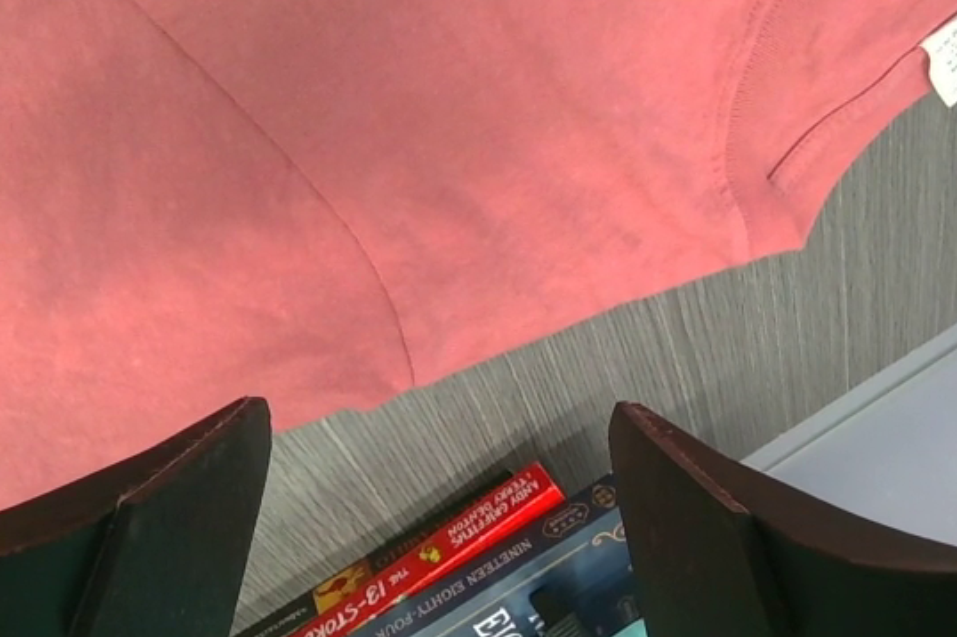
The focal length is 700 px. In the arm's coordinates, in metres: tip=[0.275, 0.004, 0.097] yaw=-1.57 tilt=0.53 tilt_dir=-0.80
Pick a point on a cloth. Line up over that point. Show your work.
Cloth: at (310, 155)
Going straight down, the gripper lands at: (338, 267)
Gap right in the picture ≈ -0.006 m
Gap up in the picture ≈ 0.035 m
Picture right, in the arm's axes = (cos(yaw), sin(yaw)) = (cos(-1.57), sin(-1.57)) = (0.001, -1.000)
Picture up, in the arm's axes = (-sin(yaw), cos(yaw)) = (1.000, 0.001)
Move = gap right * picture right + gap up * picture up = -0.006 * (0.001, -1.000) + 0.035 * (1.000, 0.001) = (0.035, 0.006) m
Target = tip + move = (0.275, 0.004) + (0.035, 0.006) = (0.310, 0.010) m
Length of the move = sqrt(0.035^2 + 0.006^2) = 0.036 m
Lined up before moving (within 0.02 m)? 0.036 >= 0.02, so no
